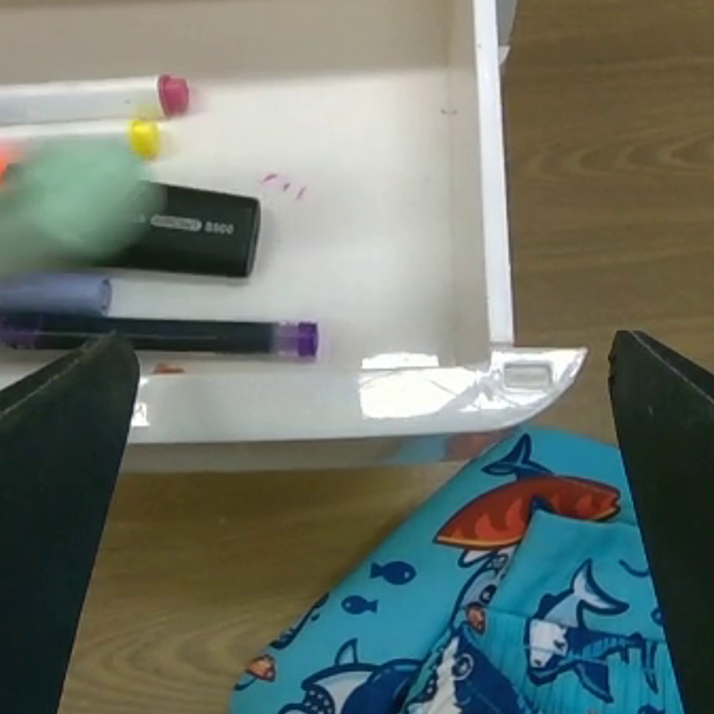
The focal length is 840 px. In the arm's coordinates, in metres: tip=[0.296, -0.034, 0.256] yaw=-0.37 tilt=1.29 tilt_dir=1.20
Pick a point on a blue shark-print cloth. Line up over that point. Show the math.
Blue shark-print cloth: at (503, 626)
Spot straight below the gripper: (372, 384)
Error right in the picture ≈ 0.047 m
Error up in the picture ≈ -0.047 m
Picture right, in the arm's axes = (cos(yaw), sin(yaw)) = (cos(-0.37), sin(-0.37)) = (0.932, -0.362)
Picture up, in the arm's axes = (-sin(yaw), cos(yaw)) = (0.362, 0.932)
Move = error right · picture right + error up · picture up = 0.047 · (0.932, -0.362) + (-0.047) · (0.362, 0.932) = (0.027, -0.061) m
Target = tip + move = (0.296, -0.034) + (0.027, -0.061) = (0.323, -0.095) m
Length of the move = √(0.027² + (-0.061)²) = 0.067 m
Lined up before the move (within 0.02 m)? 0.067 ≥ 0.02, so no
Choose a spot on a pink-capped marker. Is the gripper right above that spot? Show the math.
Pink-capped marker: at (157, 96)
Spot straight below the gripper: (372, 384)
Error right in the picture ≈ -0.067 m
Error up in the picture ≈ 0.099 m
Picture right, in the arm's axes = (cos(yaw), sin(yaw)) = (cos(-0.37), sin(-0.37)) = (0.932, -0.362)
Picture up, in the arm's axes = (-sin(yaw), cos(yaw)) = (0.362, 0.932)
Move = error right · picture right + error up · picture up = -0.067 · (0.932, -0.362) + 0.099 · (0.362, 0.932) = (-0.027, 0.117) m
Target = tip + move = (0.296, -0.034) + (-0.027, 0.117) = (0.269, 0.083) m
Length of the move = √((-0.027)² + 0.117²) = 0.120 m
Lined up (within 0.02 m)? 0.120 ≥ 0.02, so no
